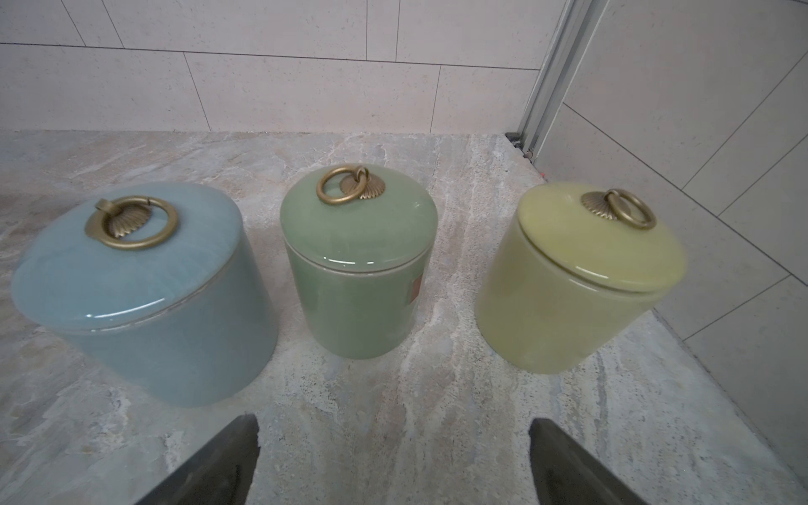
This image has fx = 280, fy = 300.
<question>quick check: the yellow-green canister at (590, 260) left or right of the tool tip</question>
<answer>right</answer>
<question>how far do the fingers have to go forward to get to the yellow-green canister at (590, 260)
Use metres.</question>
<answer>0.053 metres</answer>
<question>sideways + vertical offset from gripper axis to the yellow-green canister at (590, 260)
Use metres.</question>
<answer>0.088 metres right / 0.033 metres up</answer>
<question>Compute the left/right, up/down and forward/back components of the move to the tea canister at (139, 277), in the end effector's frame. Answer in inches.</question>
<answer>3.7 inches left / 1.5 inches up / 1.1 inches forward</answer>
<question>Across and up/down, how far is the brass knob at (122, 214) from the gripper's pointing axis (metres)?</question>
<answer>0.112 metres left / 0.053 metres up</answer>
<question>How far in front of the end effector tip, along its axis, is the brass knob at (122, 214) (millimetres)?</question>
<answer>49 millimetres</answer>
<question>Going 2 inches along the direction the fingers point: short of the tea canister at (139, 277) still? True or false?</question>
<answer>false</answer>
